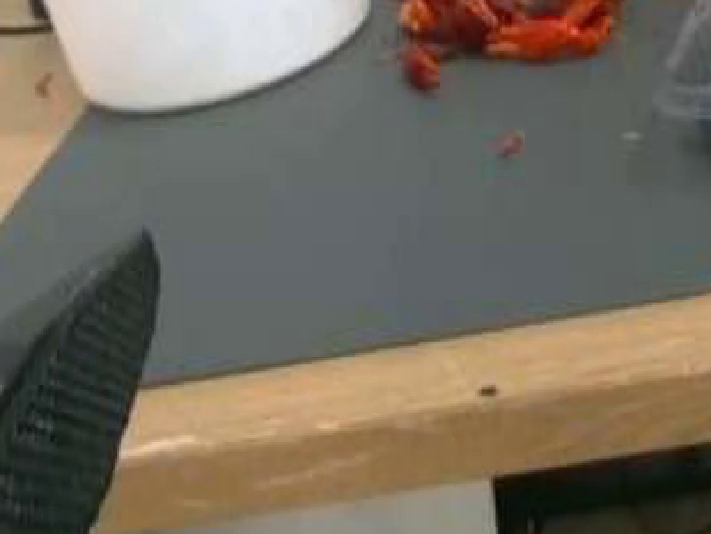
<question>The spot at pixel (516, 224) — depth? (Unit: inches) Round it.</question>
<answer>13</answer>
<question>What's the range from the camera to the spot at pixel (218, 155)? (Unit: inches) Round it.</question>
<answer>17</answer>
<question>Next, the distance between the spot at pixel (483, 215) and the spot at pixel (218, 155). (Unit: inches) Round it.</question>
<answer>6</answer>
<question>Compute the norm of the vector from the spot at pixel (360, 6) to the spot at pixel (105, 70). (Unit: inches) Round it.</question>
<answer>6</answer>
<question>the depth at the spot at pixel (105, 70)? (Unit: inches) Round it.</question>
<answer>19</answer>
